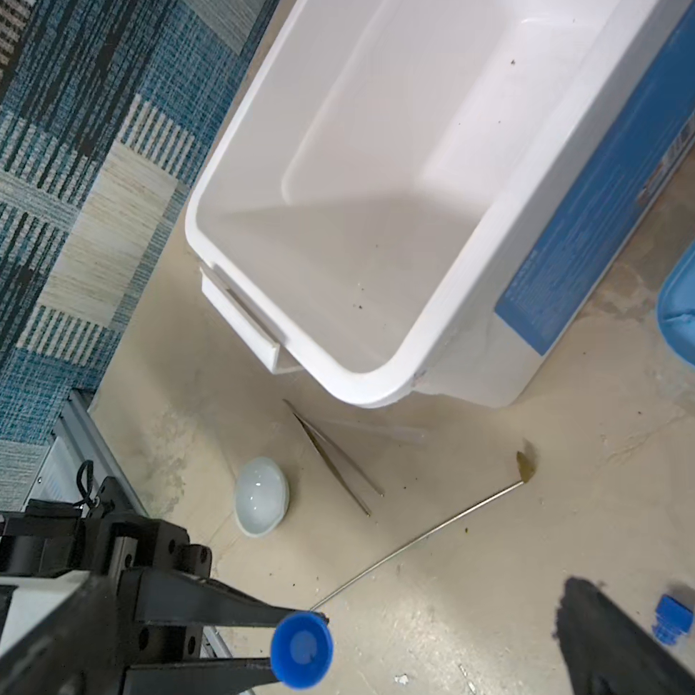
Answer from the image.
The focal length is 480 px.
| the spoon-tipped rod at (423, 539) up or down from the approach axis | down |
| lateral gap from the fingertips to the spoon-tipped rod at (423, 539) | right 6.7 centimeters |
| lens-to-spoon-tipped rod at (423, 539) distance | 35.4 centimeters |
